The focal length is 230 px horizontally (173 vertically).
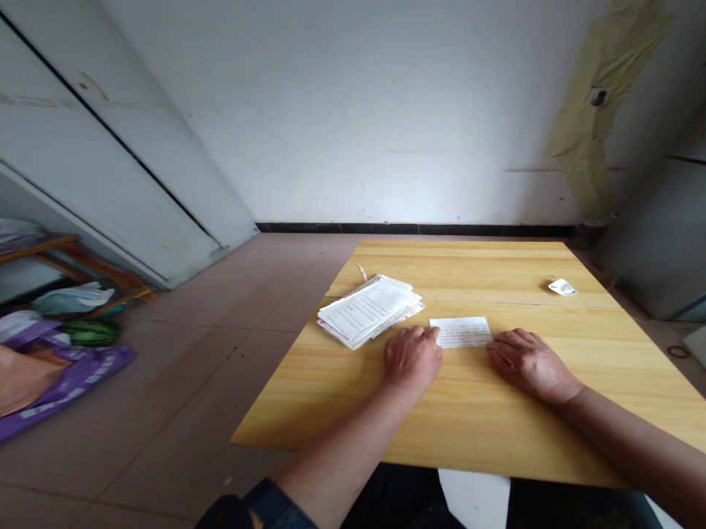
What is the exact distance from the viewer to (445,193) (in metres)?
1.39

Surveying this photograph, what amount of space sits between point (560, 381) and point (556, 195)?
5.076 ft

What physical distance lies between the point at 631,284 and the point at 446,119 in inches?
56.03

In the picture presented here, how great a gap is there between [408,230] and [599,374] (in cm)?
157.4

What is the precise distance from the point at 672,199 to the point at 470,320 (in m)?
1.18

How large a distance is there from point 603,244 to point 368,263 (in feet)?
4.34

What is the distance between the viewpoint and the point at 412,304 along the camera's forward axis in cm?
44.1

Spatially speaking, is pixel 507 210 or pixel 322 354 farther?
pixel 507 210

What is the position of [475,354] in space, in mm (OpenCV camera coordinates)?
(191, 192, 337)

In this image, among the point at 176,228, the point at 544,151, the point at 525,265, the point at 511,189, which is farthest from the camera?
the point at 176,228

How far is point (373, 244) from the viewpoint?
727mm

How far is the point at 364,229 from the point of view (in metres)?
1.88

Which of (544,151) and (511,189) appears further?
(511,189)

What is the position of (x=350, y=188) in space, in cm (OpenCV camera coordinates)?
(-1.5, -68.9, 161.9)

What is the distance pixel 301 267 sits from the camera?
1610 millimetres

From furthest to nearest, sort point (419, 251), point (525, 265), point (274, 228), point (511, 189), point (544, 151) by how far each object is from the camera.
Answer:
1. point (274, 228)
2. point (511, 189)
3. point (544, 151)
4. point (419, 251)
5. point (525, 265)

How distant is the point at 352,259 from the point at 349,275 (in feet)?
0.29

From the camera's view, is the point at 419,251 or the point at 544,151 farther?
the point at 544,151

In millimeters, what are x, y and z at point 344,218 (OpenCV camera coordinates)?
(-54, -458, 1805)

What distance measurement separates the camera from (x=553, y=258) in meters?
0.48

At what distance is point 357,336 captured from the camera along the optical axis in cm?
39.2

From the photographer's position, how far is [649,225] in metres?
0.71

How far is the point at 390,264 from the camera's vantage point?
60.3cm
